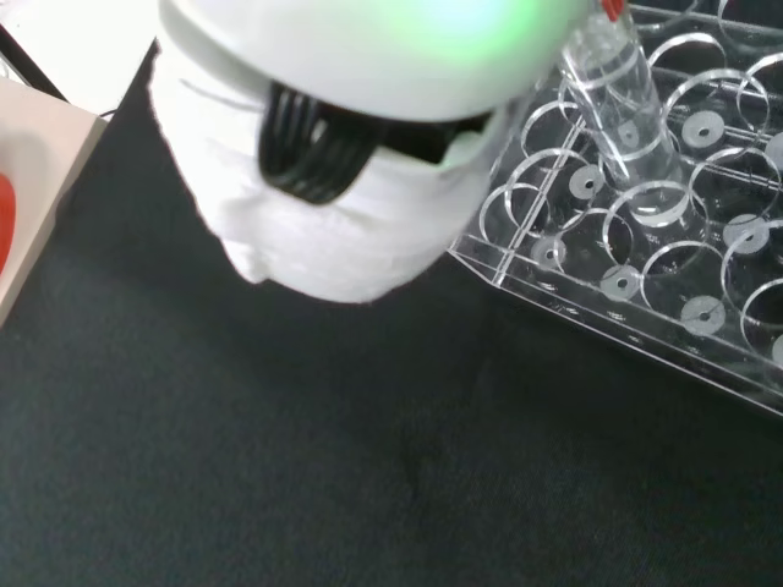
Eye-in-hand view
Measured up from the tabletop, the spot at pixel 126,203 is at 0.0 cm.
